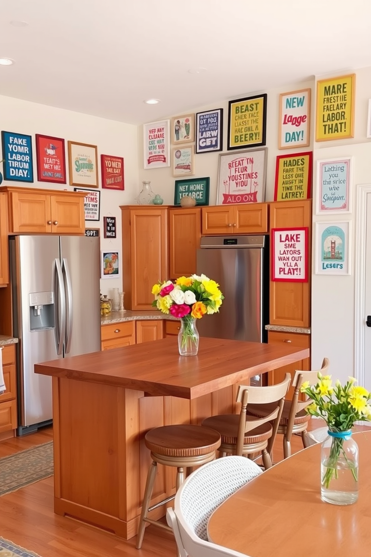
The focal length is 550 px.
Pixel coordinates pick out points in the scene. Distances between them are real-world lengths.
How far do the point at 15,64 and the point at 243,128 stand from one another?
2.28m

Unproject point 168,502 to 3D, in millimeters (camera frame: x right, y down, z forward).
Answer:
(-93, 1255, 3098)

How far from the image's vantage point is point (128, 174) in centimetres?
641

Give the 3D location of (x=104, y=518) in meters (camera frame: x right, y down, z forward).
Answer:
(-0.43, 1.28, 2.95)

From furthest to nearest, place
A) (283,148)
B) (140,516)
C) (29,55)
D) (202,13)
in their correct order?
(283,148) > (29,55) > (202,13) > (140,516)

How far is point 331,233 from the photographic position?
15.5 ft

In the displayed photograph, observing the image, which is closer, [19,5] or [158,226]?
[19,5]

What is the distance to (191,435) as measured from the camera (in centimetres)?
286

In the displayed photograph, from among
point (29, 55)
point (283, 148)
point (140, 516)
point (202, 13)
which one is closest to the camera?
point (140, 516)

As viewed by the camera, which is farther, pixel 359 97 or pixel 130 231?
pixel 130 231

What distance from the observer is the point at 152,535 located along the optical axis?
292 cm

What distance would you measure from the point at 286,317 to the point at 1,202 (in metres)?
2.66

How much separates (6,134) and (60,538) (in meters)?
3.62

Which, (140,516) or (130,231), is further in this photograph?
(130,231)

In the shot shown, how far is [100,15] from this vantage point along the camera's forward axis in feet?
11.4

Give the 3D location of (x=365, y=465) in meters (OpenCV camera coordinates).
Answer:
(0.59, 0.61, 1.81)

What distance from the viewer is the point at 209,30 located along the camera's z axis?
3762mm

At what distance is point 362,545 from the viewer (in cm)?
132

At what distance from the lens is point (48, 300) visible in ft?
15.6

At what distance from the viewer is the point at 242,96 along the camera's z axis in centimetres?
552

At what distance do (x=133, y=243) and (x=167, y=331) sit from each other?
3.38 feet

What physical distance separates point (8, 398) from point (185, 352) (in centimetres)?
200

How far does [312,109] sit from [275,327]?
6.61 ft
